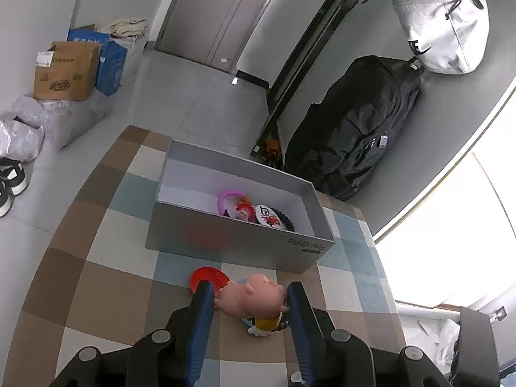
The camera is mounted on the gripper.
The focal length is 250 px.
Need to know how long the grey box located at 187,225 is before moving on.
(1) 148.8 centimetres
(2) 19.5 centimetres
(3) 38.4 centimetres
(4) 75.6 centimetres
2
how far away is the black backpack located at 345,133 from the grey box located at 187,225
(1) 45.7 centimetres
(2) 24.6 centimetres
1
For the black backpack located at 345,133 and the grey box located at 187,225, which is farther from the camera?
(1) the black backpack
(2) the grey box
1
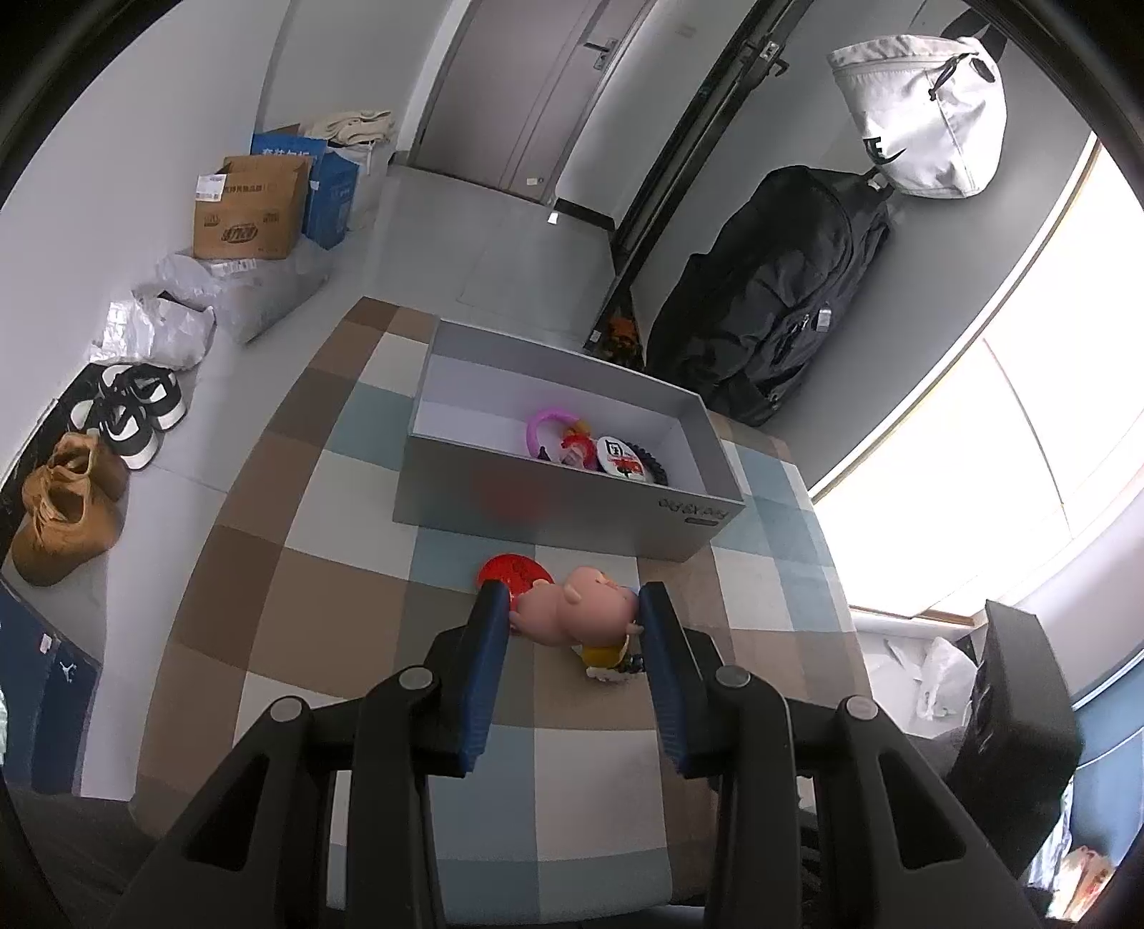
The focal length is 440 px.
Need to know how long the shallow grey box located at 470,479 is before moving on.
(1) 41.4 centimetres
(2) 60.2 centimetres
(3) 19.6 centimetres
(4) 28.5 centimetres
3
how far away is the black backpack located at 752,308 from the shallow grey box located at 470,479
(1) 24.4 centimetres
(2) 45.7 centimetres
2
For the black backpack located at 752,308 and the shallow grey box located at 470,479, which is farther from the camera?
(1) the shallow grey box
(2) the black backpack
2
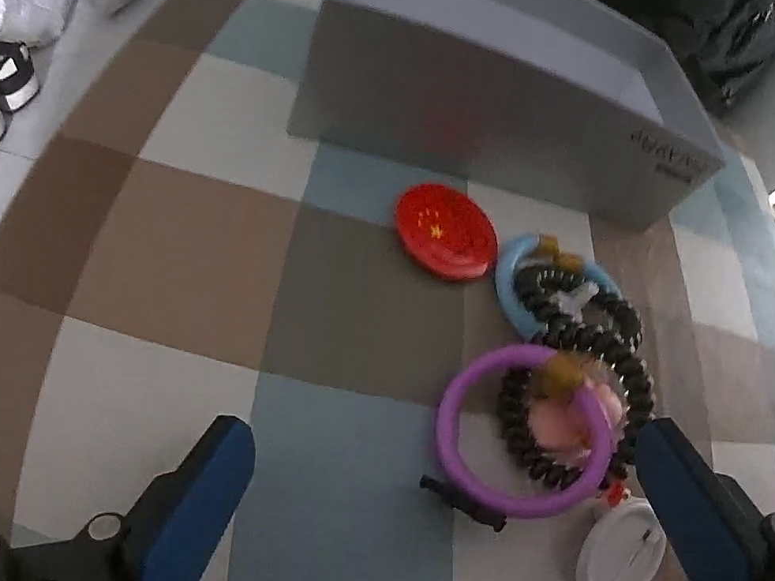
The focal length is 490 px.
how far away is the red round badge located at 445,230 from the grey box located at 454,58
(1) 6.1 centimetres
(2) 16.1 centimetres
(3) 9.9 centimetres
1
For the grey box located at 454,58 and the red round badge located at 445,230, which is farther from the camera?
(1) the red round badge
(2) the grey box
1
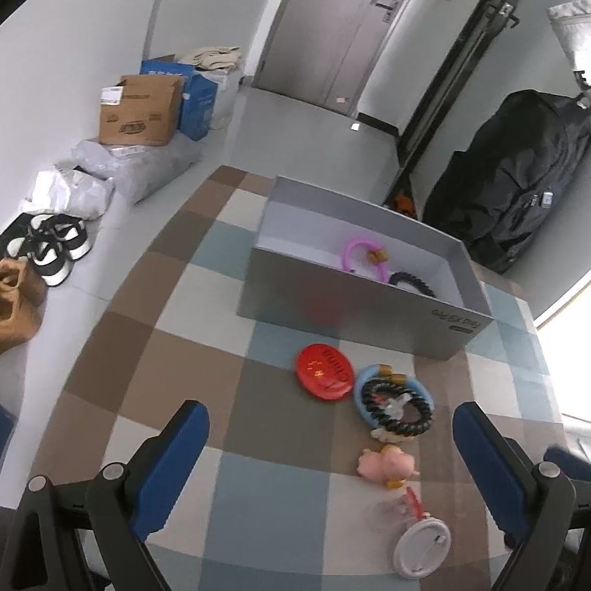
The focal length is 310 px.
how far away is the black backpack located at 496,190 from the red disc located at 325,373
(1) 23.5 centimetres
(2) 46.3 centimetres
2
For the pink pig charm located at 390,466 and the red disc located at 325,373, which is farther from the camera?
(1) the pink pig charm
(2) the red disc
2
